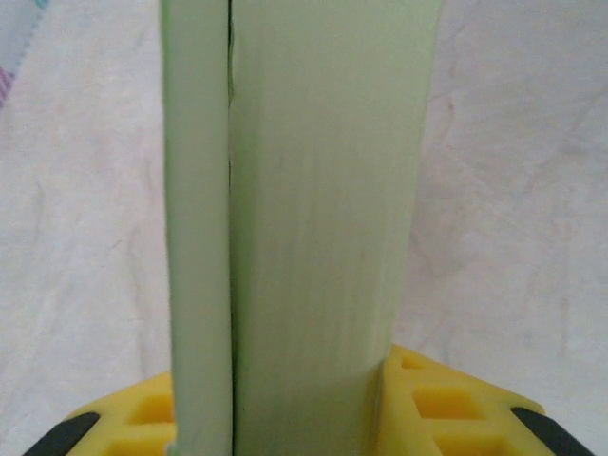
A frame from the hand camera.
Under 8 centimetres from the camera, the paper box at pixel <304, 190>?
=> Yes.
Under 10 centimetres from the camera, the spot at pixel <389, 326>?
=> Yes.
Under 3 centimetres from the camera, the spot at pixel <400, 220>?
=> No.
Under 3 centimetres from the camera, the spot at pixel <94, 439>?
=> No.
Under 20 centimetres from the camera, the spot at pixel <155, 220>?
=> No.
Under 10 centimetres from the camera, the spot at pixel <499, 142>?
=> No.
